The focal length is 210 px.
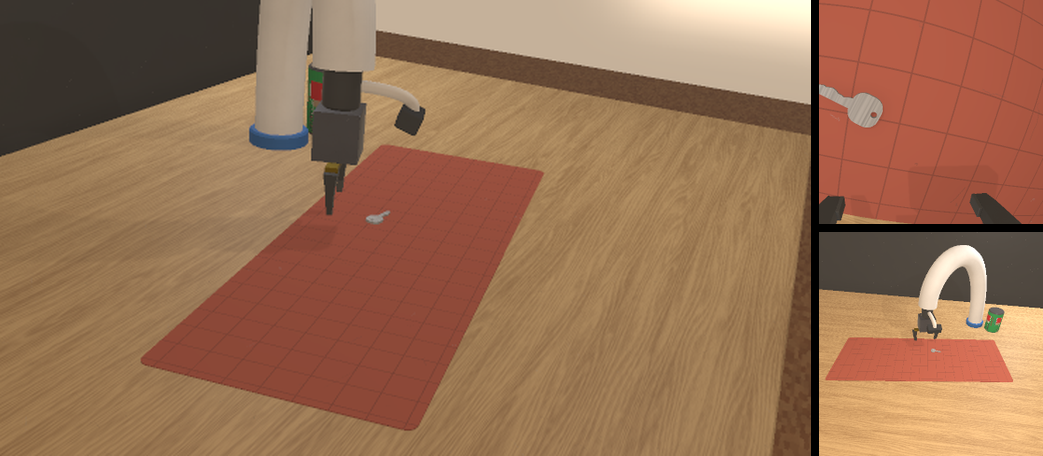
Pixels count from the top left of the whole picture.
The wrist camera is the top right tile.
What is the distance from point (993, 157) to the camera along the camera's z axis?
15.3cm

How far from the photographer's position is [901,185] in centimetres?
14.2

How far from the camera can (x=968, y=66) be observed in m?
0.132

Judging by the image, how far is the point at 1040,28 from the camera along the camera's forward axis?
137mm

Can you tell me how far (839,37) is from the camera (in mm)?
110

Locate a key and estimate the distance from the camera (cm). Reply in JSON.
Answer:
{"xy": [855, 105], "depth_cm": 11.9}
